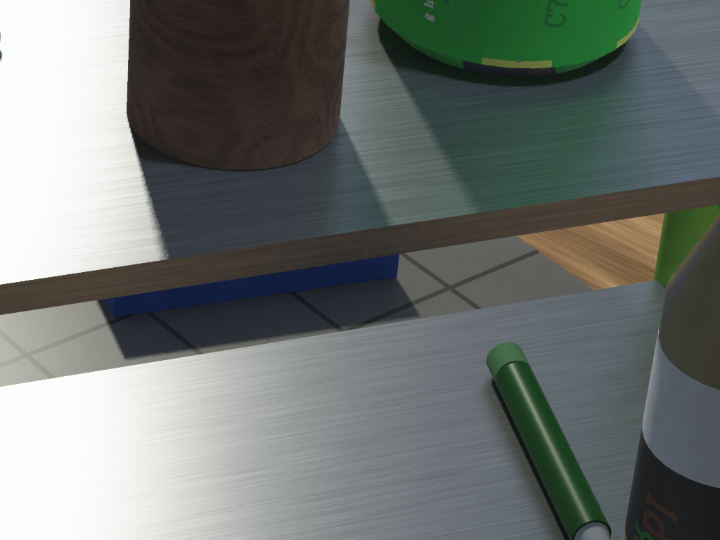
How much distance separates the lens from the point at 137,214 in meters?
0.638

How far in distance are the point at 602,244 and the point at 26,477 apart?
0.866 feet

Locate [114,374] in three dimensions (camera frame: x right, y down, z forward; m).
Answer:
(-0.082, 0.035, 0.895)

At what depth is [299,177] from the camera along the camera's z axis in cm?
65.8

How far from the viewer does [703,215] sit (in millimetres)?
946

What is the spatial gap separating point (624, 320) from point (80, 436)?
0.669ft

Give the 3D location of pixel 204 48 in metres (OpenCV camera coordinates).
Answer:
(-0.037, -0.053, 0.640)

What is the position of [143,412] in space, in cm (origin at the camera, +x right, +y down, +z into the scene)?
(-7.1, 4.7, 87.9)

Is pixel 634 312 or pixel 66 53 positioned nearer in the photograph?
pixel 66 53

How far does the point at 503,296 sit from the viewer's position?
0.967 metres

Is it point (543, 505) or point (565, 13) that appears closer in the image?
point (565, 13)

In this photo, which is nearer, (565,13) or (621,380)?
(565,13)

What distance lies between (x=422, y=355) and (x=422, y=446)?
51 mm

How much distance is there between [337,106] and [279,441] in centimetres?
22.5

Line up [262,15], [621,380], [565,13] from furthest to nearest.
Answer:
[621,380] > [565,13] > [262,15]

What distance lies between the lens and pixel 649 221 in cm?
102.1

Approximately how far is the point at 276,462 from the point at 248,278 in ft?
0.341

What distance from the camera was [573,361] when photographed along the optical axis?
922 mm

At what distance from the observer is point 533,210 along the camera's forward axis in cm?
65.7

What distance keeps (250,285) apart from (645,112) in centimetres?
28.0

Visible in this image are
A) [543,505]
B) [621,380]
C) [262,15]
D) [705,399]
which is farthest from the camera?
[621,380]

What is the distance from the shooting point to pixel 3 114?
2.203 feet

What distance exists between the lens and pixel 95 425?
87.1cm
